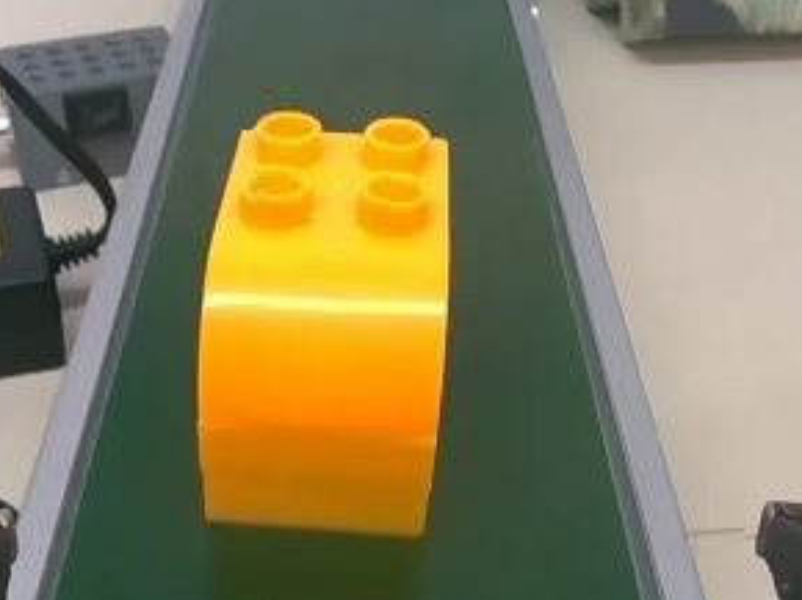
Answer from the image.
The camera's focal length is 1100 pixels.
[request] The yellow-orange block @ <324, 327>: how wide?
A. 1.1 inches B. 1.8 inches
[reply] A
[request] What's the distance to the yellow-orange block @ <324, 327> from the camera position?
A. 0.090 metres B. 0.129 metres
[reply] B
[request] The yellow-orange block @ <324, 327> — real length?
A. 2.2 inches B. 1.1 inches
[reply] A
